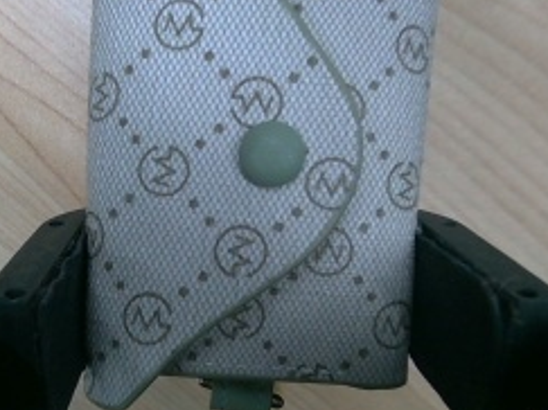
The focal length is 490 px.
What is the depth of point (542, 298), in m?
0.065
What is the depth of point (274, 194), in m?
0.079
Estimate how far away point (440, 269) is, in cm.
7.9
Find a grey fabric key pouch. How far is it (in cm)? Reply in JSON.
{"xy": [262, 34], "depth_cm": 7.7}
